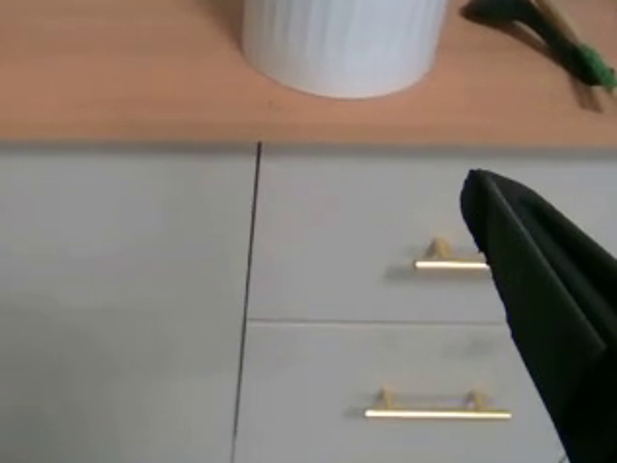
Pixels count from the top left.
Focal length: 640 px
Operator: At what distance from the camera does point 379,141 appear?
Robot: approx. 0.405 m
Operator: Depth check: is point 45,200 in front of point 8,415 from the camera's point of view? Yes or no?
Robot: yes
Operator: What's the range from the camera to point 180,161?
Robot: approx. 0.413 m
